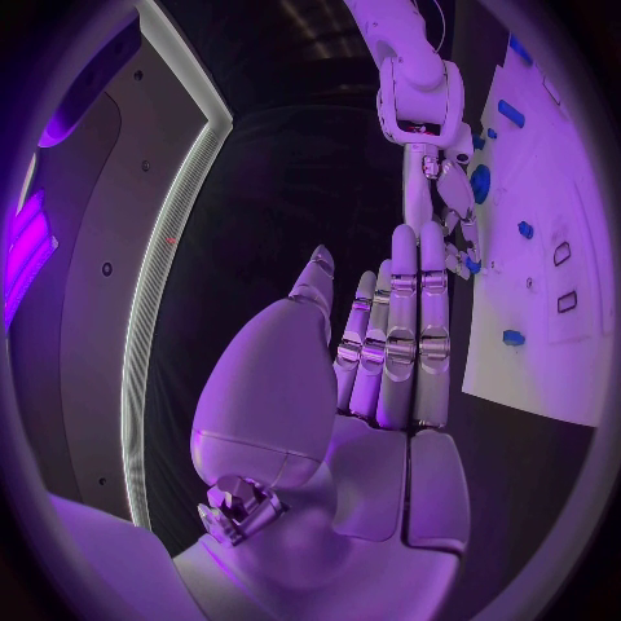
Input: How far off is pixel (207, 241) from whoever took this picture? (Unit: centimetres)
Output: 91.9 centimetres
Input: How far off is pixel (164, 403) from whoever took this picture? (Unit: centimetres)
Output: 83.7 centimetres
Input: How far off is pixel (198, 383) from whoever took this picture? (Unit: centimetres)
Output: 76.9 centimetres
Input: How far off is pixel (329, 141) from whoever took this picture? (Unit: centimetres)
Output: 75.2 centimetres
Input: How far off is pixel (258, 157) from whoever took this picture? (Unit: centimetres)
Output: 90.4 centimetres
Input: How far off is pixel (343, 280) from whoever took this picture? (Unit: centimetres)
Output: 63.7 centimetres
